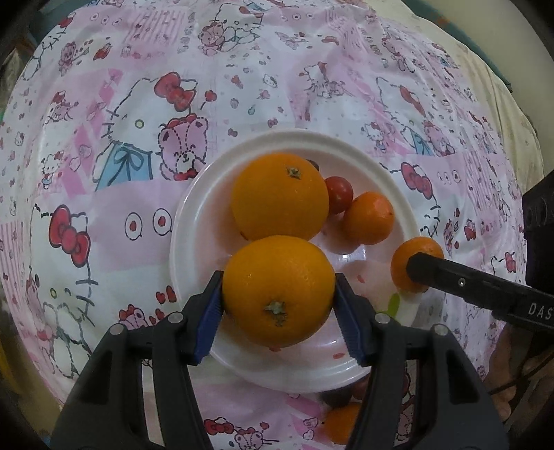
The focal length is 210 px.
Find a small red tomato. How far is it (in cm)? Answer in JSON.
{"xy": [341, 192], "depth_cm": 15.4}
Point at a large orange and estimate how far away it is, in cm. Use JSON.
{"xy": [279, 280], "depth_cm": 9.1}
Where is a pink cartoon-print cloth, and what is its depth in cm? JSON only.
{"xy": [133, 94], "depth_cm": 14.6}
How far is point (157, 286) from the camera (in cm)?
12.1
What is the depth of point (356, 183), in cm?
17.8
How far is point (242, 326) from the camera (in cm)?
9.5
